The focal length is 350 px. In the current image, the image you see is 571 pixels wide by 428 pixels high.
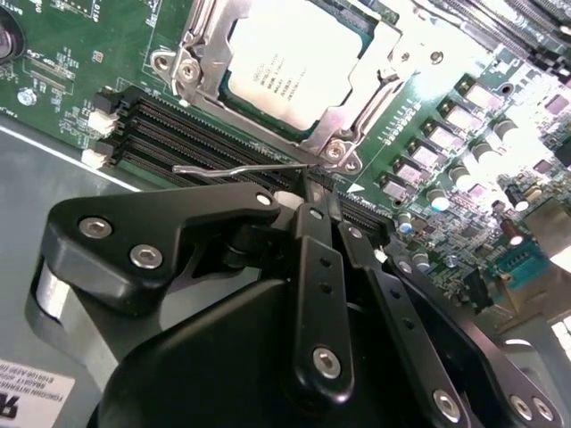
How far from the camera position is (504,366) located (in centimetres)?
8.9

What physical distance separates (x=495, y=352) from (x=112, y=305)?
95 millimetres

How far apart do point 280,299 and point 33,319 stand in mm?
55

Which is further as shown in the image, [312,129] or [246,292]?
[312,129]

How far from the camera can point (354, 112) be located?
146mm

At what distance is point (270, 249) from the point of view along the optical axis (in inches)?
4.36

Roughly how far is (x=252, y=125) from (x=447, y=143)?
0.08 metres

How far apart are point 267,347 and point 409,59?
0.12 metres

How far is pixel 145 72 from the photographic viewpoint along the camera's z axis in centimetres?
14.9

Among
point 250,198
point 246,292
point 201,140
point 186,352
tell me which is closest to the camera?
point 186,352

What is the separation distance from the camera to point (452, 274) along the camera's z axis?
205mm

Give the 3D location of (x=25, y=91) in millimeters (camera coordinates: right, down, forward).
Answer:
(-119, -55, 160)

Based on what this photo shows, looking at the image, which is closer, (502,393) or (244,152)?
(502,393)

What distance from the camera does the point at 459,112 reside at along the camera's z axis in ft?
0.46

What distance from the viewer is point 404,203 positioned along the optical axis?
17.8 centimetres

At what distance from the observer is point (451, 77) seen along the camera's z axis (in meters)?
0.14

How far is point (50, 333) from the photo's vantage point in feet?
0.25

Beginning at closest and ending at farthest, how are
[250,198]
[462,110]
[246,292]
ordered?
[246,292], [250,198], [462,110]

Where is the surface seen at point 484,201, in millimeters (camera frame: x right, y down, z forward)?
(98, -5, 172)

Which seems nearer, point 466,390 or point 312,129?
point 466,390

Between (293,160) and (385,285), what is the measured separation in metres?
0.09

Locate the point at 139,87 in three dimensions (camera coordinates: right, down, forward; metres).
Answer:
(-0.064, -0.055, 0.154)

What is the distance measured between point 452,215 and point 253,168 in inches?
4.08
